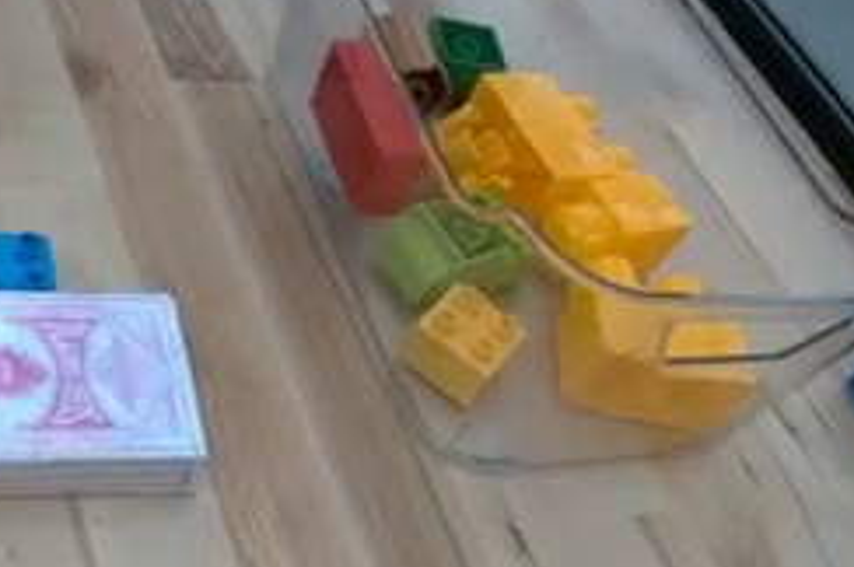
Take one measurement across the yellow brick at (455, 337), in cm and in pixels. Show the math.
Actual size ≈ 3.2 cm
Edge pixels: (424, 313), (496, 369)
Apparent size = √((496 - 424)² + (369 - 313)²) = 91 px
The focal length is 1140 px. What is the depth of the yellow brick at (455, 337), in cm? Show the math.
Distance = focal length · actual size / apparent size = 1140 · 3.2 / 91 = 40.1 cm
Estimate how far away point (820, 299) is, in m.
0.35
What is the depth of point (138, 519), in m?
0.35
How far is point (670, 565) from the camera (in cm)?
40.8
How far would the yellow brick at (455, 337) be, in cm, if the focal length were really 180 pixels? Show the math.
Distance = focal length · actual size / apparent size = 180 · 3.2 / 91 = 6.3 cm
